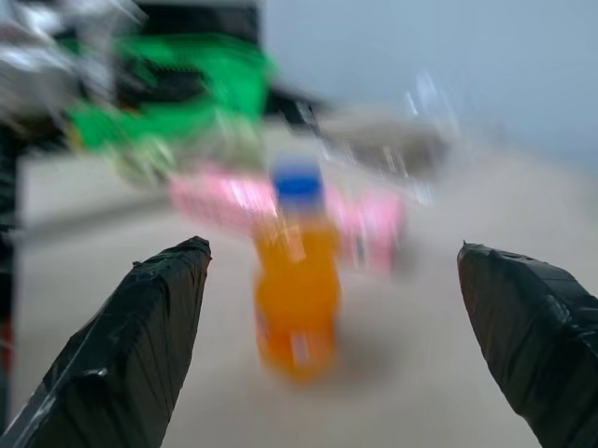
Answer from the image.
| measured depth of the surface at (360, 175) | 578 millimeters |
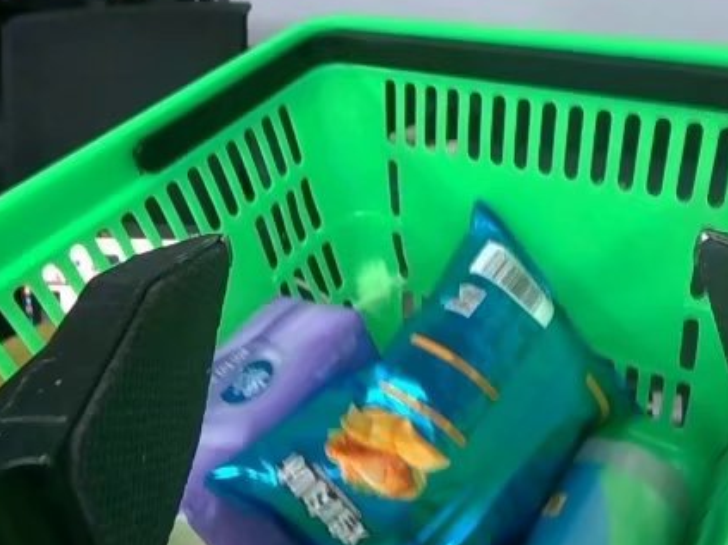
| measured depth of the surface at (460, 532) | 257 millimeters |
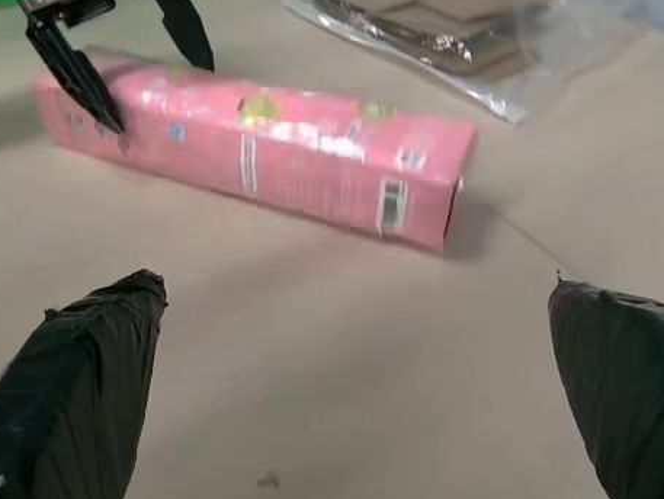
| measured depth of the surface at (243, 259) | 310 millimeters |
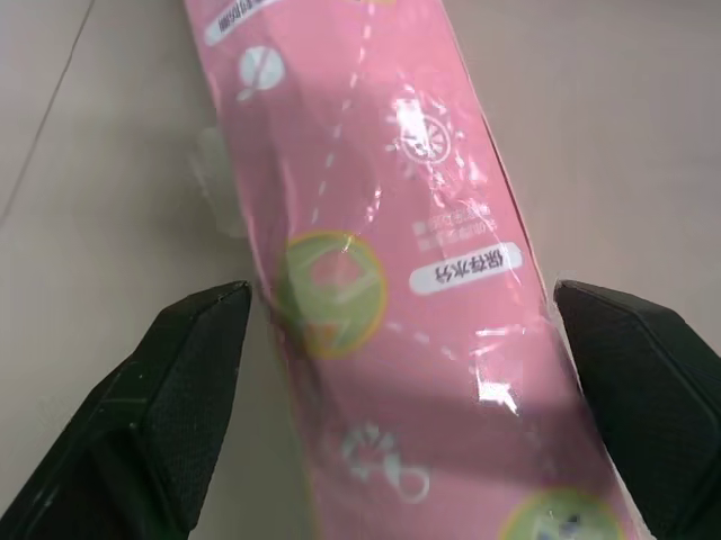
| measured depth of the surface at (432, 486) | 74 millimeters |
